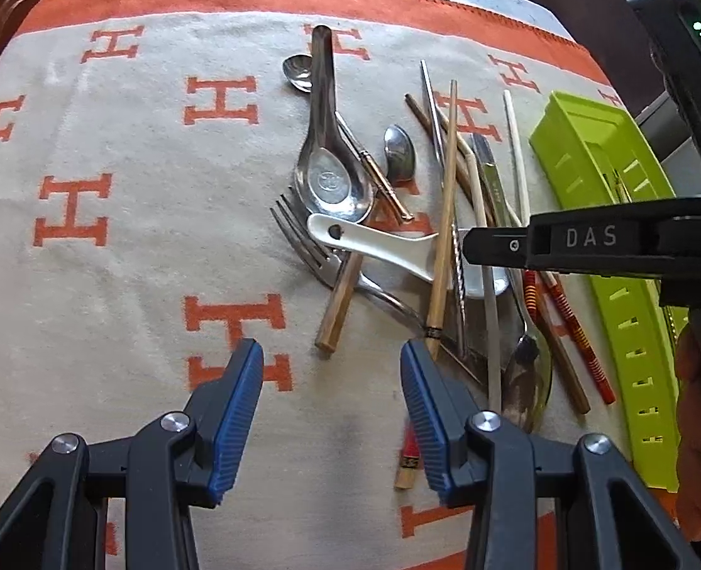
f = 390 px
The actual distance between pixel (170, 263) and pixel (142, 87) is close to thirteen centimetres.
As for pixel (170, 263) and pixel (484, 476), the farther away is pixel (170, 263).
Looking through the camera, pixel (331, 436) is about sixteen centimetres away.
